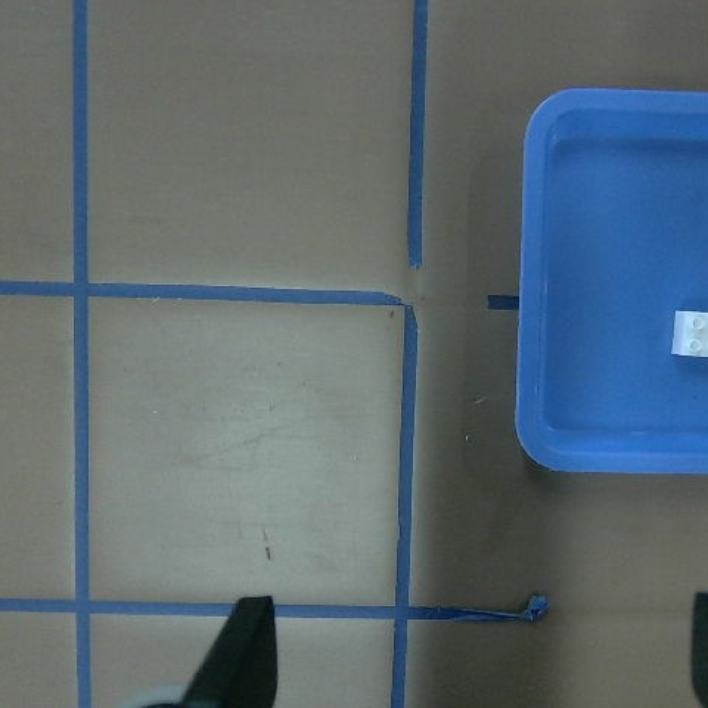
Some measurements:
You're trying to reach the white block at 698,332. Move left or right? right
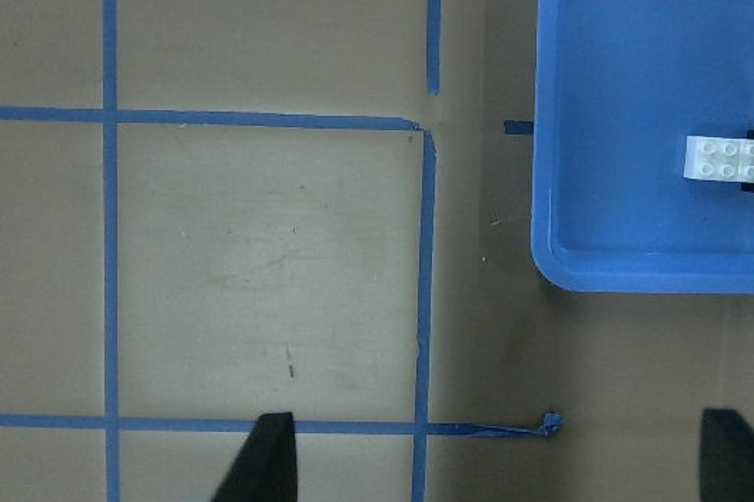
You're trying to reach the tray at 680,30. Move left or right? right
